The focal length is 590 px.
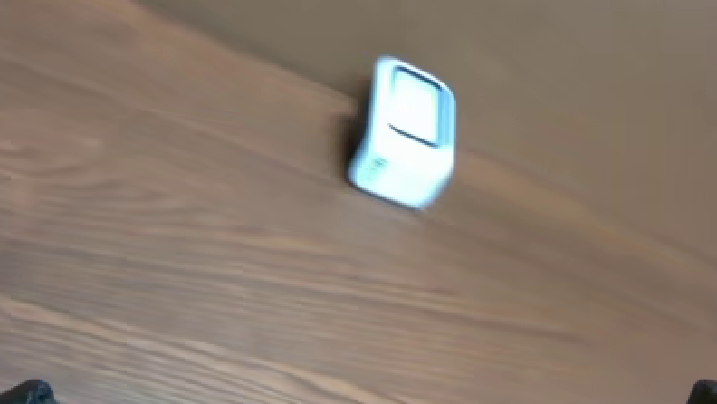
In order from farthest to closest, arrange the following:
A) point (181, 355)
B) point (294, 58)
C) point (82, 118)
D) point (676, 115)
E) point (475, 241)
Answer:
point (676, 115)
point (294, 58)
point (475, 241)
point (82, 118)
point (181, 355)

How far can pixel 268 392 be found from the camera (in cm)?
38.4

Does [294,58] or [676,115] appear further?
[676,115]

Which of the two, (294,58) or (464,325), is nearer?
(464,325)

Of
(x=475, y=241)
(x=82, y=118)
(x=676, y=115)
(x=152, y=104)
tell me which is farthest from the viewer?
(x=676, y=115)

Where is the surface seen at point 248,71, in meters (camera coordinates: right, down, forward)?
(-0.116, -0.139, 0.627)

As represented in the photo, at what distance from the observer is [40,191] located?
40.0 centimetres

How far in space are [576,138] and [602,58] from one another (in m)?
0.114

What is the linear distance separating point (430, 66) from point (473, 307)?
288 mm

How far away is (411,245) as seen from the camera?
564mm

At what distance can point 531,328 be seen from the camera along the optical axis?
1.874ft

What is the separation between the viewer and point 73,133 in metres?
0.449

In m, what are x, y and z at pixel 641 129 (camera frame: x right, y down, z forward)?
(0.363, -0.093, 0.749)

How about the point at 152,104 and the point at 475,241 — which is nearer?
the point at 152,104

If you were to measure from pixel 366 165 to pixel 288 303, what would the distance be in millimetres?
174

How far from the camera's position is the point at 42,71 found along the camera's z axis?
47.5cm

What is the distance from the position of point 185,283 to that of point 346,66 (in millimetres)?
361

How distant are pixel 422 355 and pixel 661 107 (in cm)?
47.7

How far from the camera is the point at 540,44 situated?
0.665 m

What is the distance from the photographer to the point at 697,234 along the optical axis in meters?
0.888

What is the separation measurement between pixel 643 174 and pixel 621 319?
235 mm

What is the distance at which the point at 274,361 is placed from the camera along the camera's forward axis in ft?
1.321

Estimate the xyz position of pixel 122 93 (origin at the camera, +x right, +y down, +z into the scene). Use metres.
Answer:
(-0.203, -0.093, 0.506)
